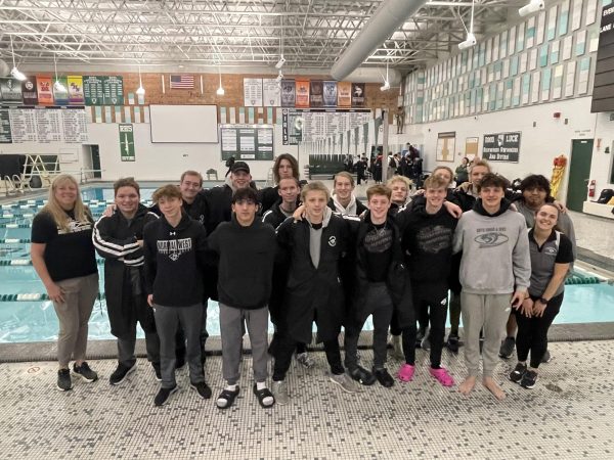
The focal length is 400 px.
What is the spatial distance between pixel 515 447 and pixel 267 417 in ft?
4.38

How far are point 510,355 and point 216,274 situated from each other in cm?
223

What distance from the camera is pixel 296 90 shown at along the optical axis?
18.5 metres

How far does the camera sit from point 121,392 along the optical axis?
2.57 meters

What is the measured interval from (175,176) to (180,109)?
303cm

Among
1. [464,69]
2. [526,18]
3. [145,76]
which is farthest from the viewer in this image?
[145,76]

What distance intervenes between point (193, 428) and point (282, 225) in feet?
4.13

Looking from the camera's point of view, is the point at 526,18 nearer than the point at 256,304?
No

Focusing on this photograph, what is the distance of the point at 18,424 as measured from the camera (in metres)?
2.26

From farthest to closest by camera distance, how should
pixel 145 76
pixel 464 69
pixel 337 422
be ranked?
pixel 145 76 → pixel 464 69 → pixel 337 422

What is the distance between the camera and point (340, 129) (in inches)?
733

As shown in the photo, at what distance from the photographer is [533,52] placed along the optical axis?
1052 centimetres

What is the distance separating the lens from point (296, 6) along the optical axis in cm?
1215

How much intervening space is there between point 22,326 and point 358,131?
15729 mm

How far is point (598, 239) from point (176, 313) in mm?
7240

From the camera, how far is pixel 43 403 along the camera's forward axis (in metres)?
2.46

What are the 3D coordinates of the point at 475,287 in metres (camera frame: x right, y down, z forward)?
(1.04, 0.36, 2.50)

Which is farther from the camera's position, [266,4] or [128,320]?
[266,4]

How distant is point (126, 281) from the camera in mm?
2555

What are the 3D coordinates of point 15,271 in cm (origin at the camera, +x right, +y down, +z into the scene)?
(-474, 68, 658)

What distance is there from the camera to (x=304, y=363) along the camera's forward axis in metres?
2.92

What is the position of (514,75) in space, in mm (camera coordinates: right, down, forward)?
(5824, -4357, 11352)

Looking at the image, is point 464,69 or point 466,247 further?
point 464,69
